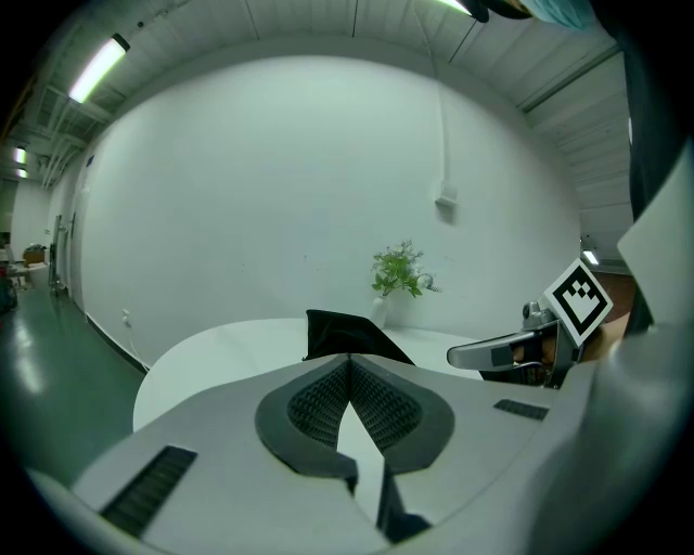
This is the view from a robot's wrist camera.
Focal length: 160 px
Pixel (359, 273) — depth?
Maybe 24.9 inches.

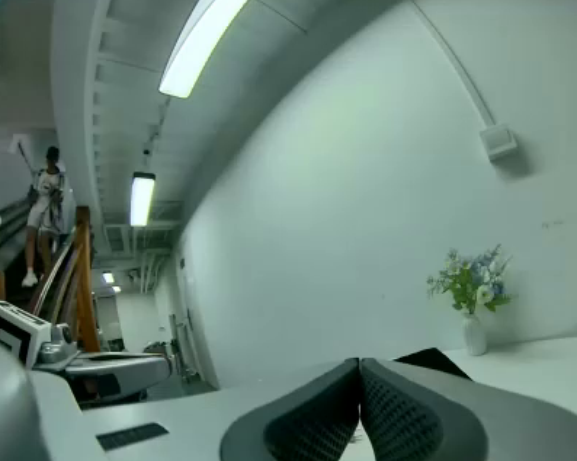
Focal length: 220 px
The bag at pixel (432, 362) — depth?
Maybe 18.7 inches.

